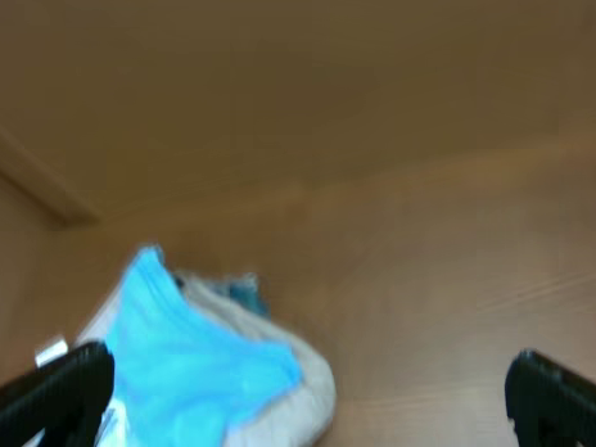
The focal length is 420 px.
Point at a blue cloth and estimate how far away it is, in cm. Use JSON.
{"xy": [199, 376], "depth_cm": 41.4}
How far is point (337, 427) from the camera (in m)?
0.485
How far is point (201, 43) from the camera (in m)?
0.510
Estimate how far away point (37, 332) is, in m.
0.653
